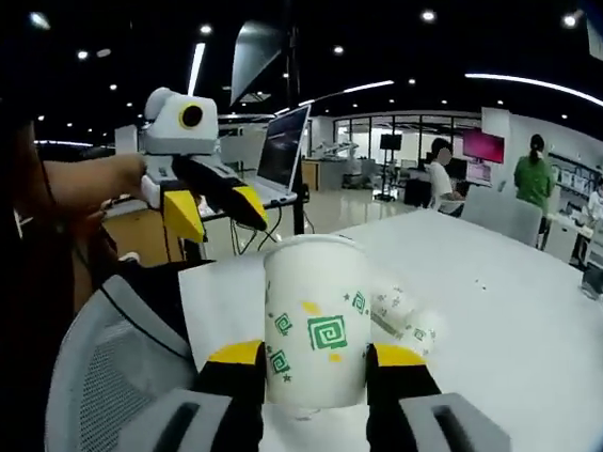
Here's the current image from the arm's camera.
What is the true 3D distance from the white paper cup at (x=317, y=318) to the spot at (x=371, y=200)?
4628mm.
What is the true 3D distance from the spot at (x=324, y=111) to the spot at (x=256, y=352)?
6360mm.
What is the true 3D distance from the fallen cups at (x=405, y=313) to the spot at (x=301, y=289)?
277mm.
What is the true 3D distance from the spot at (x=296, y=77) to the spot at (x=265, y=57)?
232mm.
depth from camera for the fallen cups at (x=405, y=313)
300mm.
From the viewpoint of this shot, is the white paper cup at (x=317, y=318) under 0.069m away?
No.
